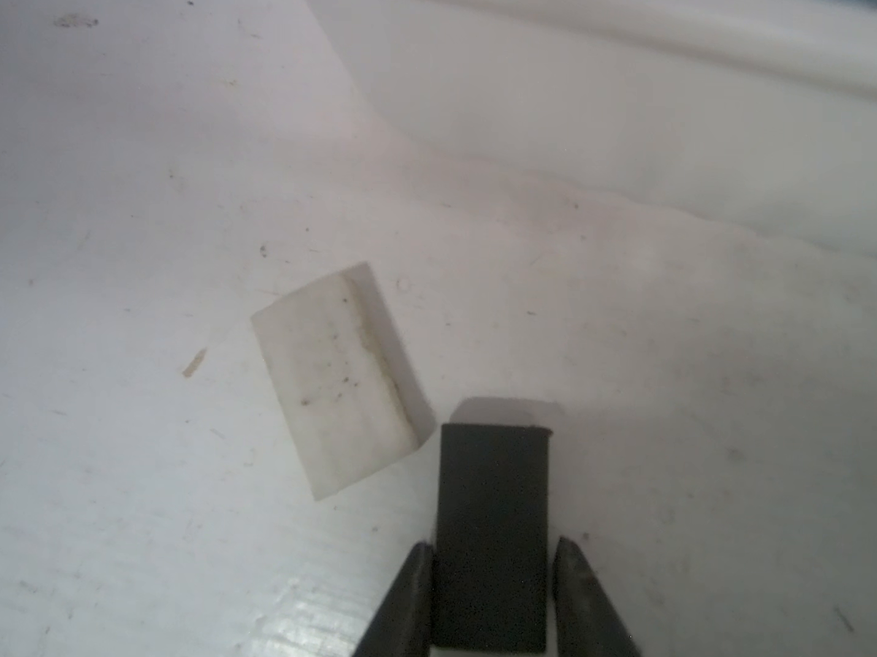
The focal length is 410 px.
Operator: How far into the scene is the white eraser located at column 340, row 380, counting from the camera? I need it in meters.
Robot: Approx. 0.095 meters.
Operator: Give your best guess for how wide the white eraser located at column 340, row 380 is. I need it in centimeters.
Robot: Approx. 2.6 centimeters.
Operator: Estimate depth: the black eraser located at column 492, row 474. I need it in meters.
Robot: Approx. 0.092 meters.
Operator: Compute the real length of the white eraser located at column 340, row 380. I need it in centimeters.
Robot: Approx. 4.4 centimeters.
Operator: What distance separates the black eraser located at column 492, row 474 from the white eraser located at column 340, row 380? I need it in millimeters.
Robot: Approx. 40 millimeters.
